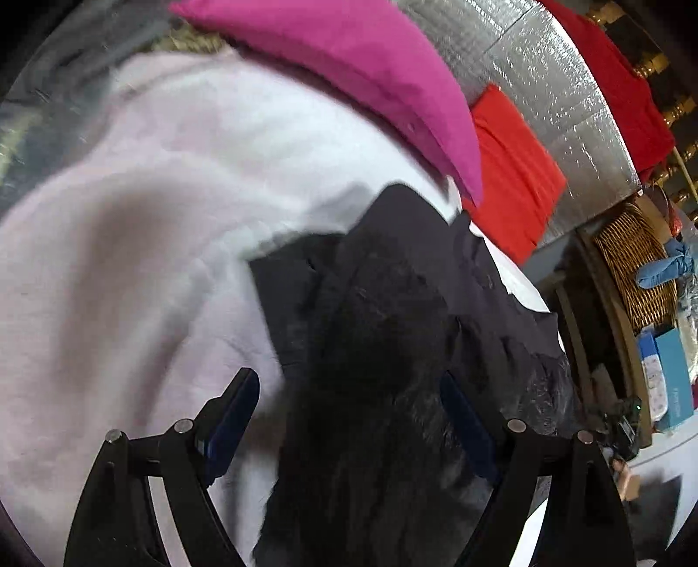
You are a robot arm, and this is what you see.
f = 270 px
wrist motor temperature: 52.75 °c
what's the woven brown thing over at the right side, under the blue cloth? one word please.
basket
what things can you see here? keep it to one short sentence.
i can see a dark garment, a pale pink blanket, magenta and red pillows, a silver panel and a wicker basket.
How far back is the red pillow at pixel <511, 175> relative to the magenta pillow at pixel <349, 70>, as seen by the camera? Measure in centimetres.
34.1 centimeters farther.
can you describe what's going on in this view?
a dark piece of clothing is lying on a bed, next to a pale fluffy blanket, with the black gripper fingers in front of it. bright pillows and a shiny silver panel are behind it, and there's a wicker basket and some clutter off to the right.
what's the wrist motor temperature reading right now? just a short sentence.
the wrist motor is at 52.75 °c.
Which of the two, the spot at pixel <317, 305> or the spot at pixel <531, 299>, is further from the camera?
The spot at pixel <531, 299> is the more distant one.
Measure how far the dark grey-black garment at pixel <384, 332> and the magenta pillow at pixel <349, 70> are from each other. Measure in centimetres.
That's roughly 22.4 centimeters.
